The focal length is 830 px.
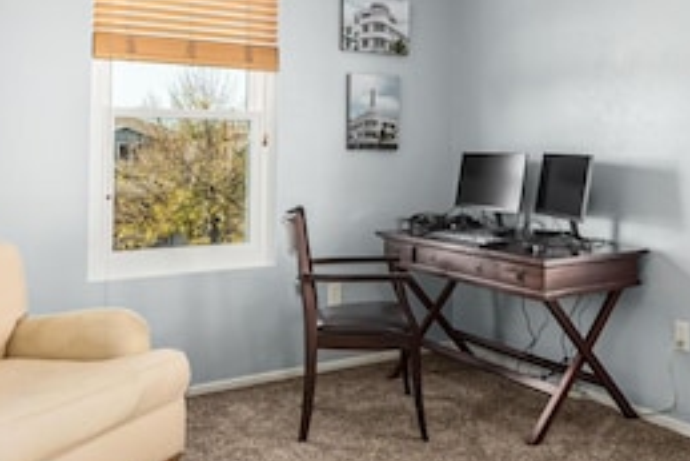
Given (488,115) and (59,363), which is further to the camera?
(488,115)

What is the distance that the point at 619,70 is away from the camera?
3.67 m

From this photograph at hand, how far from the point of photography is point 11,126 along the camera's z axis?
3.77m

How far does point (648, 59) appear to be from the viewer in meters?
3.50

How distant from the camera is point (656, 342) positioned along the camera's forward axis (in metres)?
3.57

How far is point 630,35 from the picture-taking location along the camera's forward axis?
3595 millimetres

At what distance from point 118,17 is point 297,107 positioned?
99 cm

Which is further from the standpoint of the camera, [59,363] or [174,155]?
[174,155]

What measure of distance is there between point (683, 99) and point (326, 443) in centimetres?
206

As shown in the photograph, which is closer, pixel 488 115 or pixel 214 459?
pixel 214 459

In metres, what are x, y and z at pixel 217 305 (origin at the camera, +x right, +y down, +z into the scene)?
(-0.60, 0.35, 4.28)

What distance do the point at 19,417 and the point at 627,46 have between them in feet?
9.15

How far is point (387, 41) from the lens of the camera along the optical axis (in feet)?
15.1

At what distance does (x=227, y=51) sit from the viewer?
4.17 m

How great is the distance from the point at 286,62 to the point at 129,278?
1314 millimetres

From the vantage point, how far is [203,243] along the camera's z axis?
14.2 feet

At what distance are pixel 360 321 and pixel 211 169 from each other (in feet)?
4.10

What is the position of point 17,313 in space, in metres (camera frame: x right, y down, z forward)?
(-1.22, 0.29, 3.42)

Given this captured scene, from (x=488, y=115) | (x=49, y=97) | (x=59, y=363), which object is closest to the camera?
(x=59, y=363)

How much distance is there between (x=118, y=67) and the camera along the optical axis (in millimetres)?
4034

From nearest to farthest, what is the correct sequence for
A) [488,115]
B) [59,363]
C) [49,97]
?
1. [59,363]
2. [49,97]
3. [488,115]

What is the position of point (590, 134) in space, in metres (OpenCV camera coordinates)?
(1.20, -0.47, 3.88)

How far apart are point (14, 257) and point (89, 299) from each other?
1.91 feet
